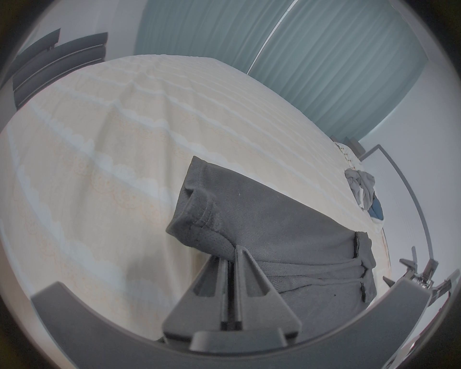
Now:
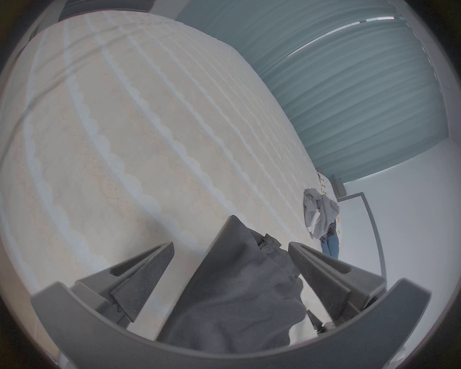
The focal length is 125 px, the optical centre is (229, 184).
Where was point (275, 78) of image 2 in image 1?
[262, 70]
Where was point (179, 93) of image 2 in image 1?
[280, 159]
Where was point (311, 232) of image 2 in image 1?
[362, 207]
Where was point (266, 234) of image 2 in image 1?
[355, 230]
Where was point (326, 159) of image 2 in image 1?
[336, 125]
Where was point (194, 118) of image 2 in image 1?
[301, 178]
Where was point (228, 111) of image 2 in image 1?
[297, 148]
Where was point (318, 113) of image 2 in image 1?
[315, 87]
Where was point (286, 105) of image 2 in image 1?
[283, 91]
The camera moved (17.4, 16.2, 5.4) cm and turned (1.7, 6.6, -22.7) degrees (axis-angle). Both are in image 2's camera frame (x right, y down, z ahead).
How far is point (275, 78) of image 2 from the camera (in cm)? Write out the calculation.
Same point in image 1: (262, 70)
Lens distortion: too large to triangulate
Estimated depth: about 104.4 cm
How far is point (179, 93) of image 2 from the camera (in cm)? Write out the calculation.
Same point in image 1: (280, 159)
Lens distortion: too large to triangulate
Estimated depth: about 18.6 cm
